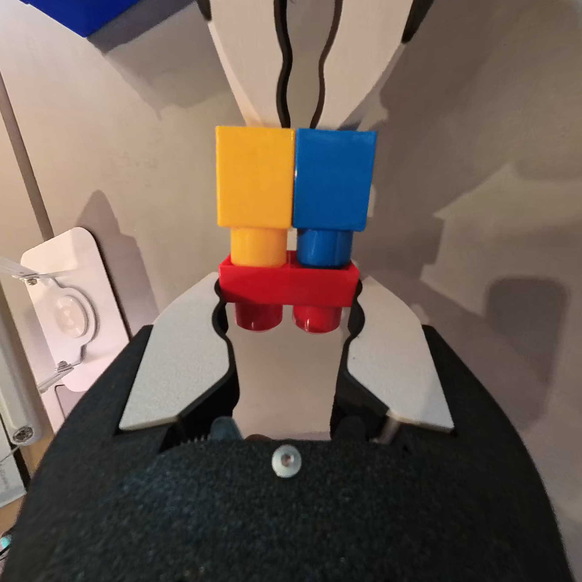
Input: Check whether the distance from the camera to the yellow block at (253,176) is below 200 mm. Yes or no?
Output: Yes
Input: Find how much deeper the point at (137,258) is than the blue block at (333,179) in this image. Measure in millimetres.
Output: I'd say 213 mm.
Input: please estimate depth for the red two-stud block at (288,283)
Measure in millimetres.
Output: Roughly 112 mm.
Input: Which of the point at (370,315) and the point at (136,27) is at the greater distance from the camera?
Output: The point at (136,27), I'd say.
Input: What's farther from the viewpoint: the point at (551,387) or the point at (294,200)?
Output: The point at (551,387).
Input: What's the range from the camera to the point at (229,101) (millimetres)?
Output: It's 246 mm away.
